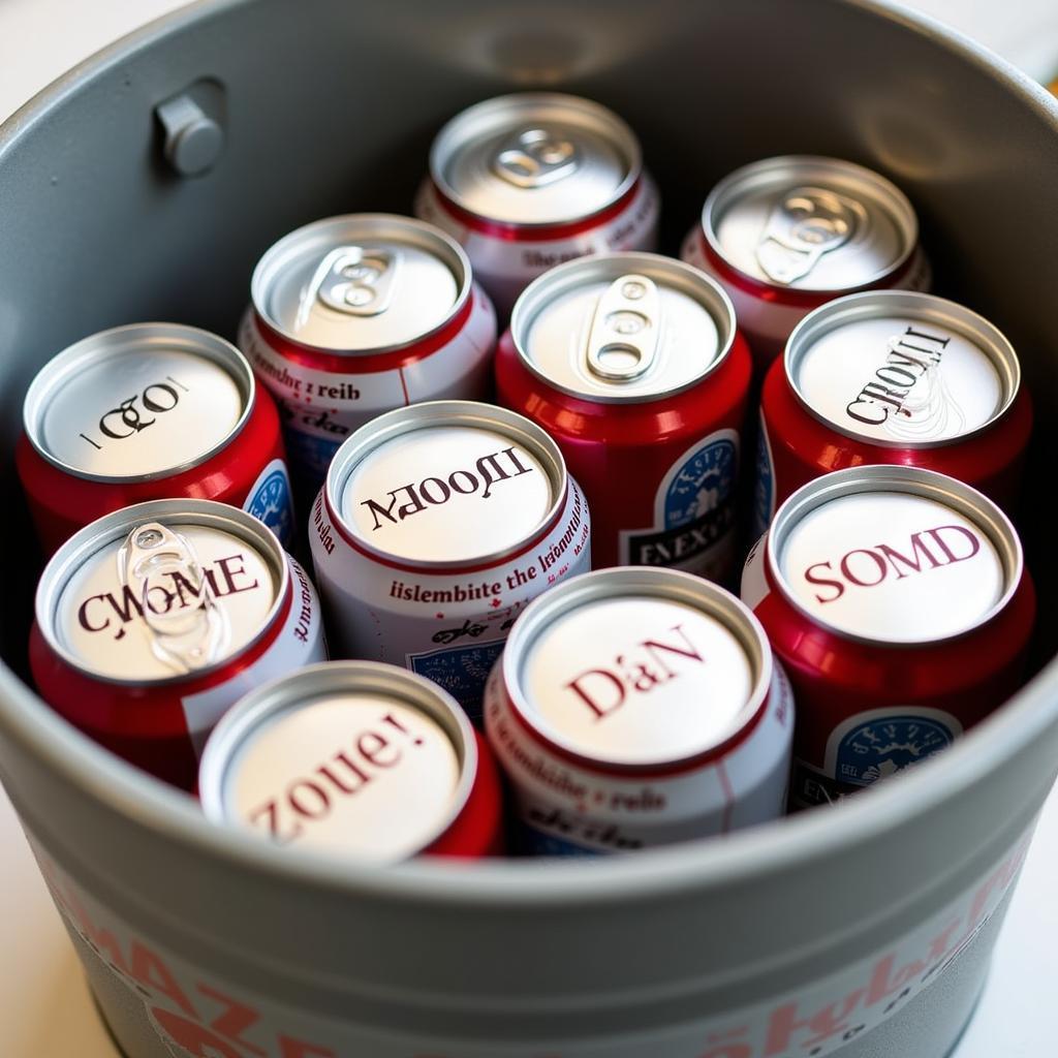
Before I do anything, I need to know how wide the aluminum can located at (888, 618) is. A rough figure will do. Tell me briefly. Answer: Something like 3 inches.
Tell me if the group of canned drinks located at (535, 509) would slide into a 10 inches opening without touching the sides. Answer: Yep.
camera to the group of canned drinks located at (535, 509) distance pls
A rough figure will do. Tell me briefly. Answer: About 18 inches.
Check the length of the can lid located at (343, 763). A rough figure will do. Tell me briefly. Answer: Somewhere around 2 inches.
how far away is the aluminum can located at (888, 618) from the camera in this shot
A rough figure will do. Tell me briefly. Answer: Approximately 17 inches.
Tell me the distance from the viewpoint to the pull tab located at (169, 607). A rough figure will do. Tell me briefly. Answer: Roughly 17 inches.
